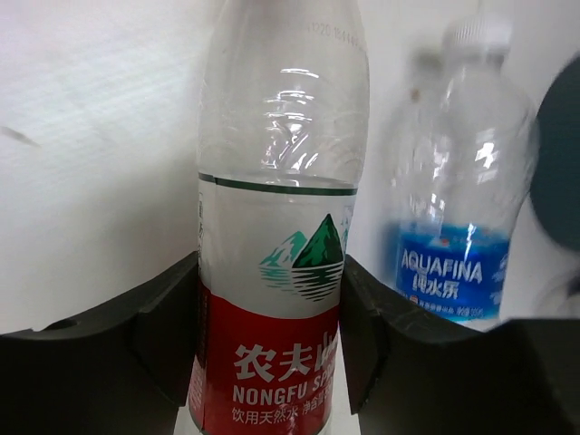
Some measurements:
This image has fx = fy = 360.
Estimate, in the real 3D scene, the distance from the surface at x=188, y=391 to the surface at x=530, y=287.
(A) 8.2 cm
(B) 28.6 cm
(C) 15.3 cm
(B)
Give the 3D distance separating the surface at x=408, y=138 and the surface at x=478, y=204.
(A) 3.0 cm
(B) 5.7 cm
(B)
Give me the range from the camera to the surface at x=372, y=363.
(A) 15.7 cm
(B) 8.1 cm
(B)
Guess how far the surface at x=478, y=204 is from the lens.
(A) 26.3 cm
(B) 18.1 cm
(B)
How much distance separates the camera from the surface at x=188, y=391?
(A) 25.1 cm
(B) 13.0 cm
(B)
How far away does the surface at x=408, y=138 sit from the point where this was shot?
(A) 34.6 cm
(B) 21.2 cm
(B)
